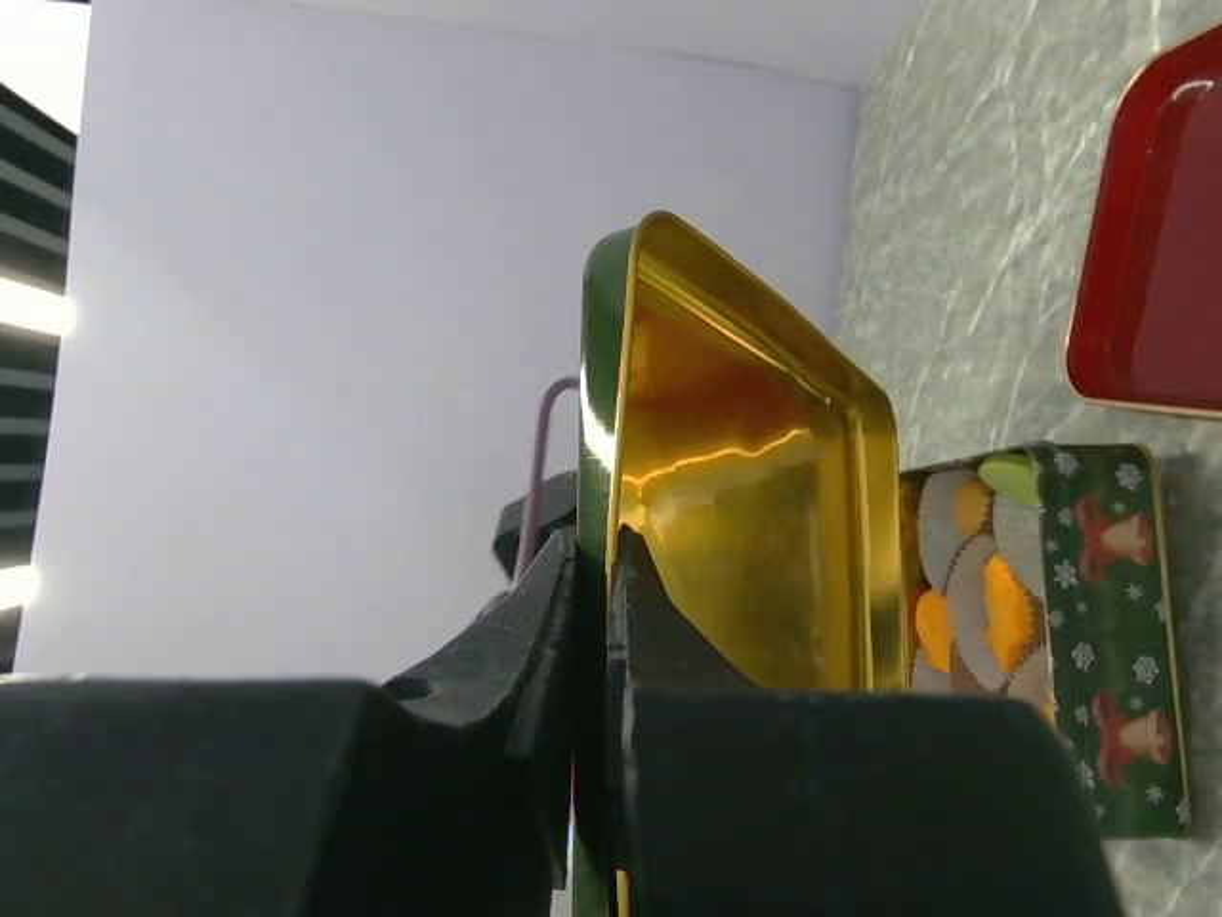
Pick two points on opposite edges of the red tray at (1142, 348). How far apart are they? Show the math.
Actual size ≈ 16.2 cm
Edge pixels: (1143, 71), (1143, 405)
Size in pixels = 405 − 71 = 334 px
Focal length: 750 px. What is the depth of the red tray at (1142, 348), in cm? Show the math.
Depth = focal length × actual size / size in pixels = 750 × 16.2 / 334 = 36.4 cm
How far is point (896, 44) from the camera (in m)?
0.761
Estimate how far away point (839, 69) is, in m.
0.839
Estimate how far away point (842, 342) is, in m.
0.810
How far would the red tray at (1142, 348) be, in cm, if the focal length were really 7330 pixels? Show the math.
Depth = focal length × actual size / size in pixels = 7330 × 16.2 / 334 = 355.5 cm
